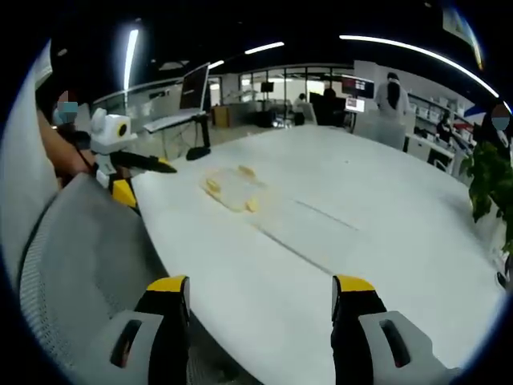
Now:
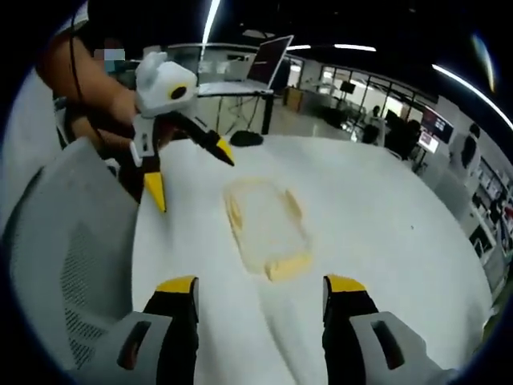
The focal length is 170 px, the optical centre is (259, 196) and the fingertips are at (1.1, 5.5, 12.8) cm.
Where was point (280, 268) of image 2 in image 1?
[253, 201]
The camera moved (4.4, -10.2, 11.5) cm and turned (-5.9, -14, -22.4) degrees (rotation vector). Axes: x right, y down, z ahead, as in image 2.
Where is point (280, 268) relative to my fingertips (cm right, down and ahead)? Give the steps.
Same point in image 1: (253, 201)
Lens distortion: small
With the camera's turn undone = (253, 201) rotated by (5.9, 14, 22.4) degrees = (296, 189)
Shift in y = 189 - 268 = -79 px
Pixels from centre = 189 - 196 = -7 px
Depth = (focal length * move down - pixels from centre * move ahead) / shift = (170 * (-10.2) - (-7) * 11.5) / (-79) = (-1734 - (-80.5)) / (-79) = -1653.5 / (-79) = 20.9 cm
Right of the camera: about 2.8 cm
Down from the camera: about 9.4 cm
From the fingertips = (right, down, depth) - fingertips = (2.8, 9.4, 20.9) - (1.1, 5.5, 12.8) = (1.7, 3.9, 8.1) cm
Would closing now pinch that exact spot? no
